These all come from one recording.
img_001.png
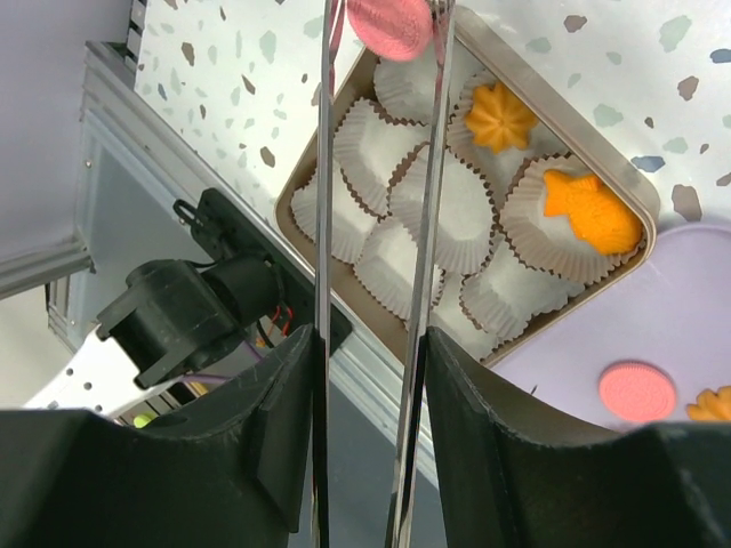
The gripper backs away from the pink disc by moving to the left.
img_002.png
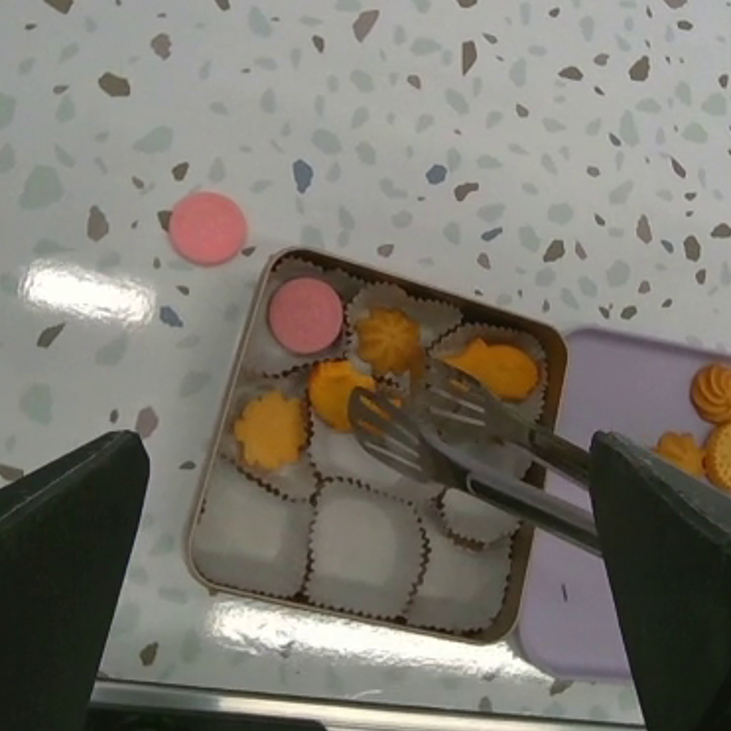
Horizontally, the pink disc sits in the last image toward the left.
